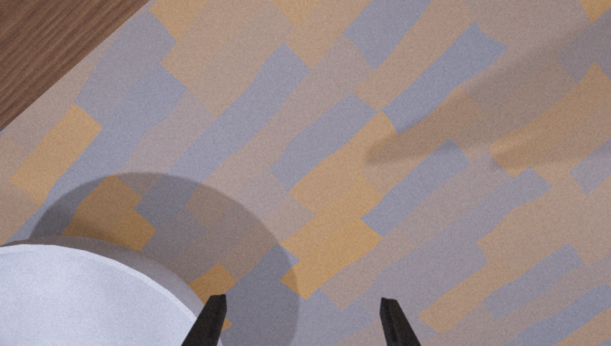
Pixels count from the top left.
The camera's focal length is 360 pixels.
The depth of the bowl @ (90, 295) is 0.203 m.
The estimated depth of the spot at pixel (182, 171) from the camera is 0.182 m.
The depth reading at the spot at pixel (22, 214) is 0.192 m.
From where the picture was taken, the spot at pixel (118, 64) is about 0.166 m away.
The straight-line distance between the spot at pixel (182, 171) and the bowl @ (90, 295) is 0.093 m.
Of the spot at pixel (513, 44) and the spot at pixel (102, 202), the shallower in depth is the spot at pixel (513, 44).
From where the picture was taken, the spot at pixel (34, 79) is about 0.169 m away.
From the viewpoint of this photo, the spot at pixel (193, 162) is 0.181 m away.
